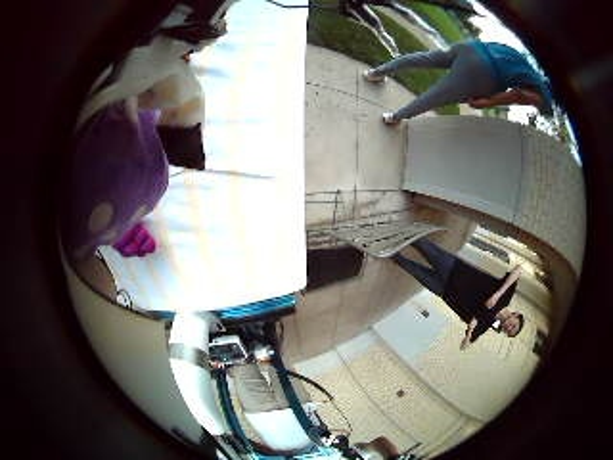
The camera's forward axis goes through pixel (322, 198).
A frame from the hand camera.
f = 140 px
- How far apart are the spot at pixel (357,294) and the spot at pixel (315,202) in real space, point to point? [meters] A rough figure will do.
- That's roughly 1.40 meters.
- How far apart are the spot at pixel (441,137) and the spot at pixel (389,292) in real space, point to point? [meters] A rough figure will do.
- That's roughly 2.38 meters.
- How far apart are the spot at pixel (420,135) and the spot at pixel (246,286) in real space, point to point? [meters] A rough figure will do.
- That's roughly 1.72 meters.
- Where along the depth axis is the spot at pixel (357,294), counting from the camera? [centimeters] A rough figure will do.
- Close to 169 centimeters.
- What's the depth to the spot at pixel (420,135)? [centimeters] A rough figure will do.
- I'd say 115 centimeters.
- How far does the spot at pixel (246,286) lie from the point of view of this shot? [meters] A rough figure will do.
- That's 0.23 meters.
